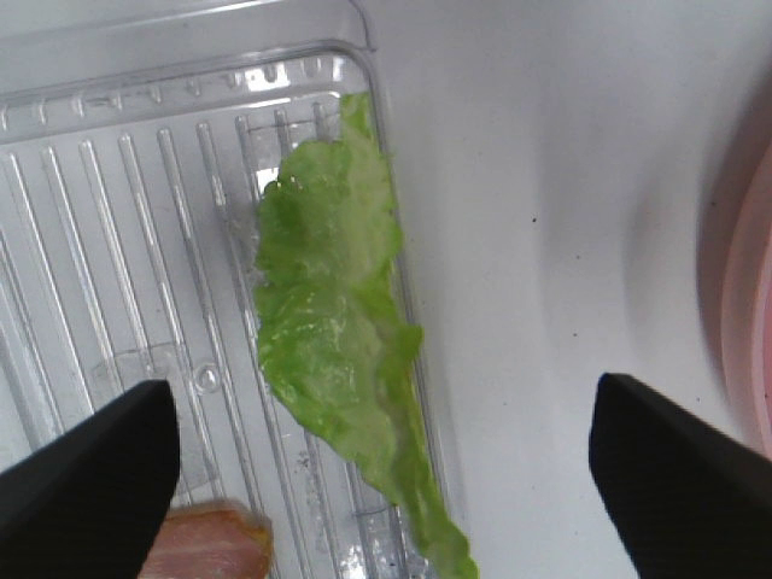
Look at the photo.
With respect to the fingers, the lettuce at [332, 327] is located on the left.
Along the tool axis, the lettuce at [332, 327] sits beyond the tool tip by 5.3 cm.
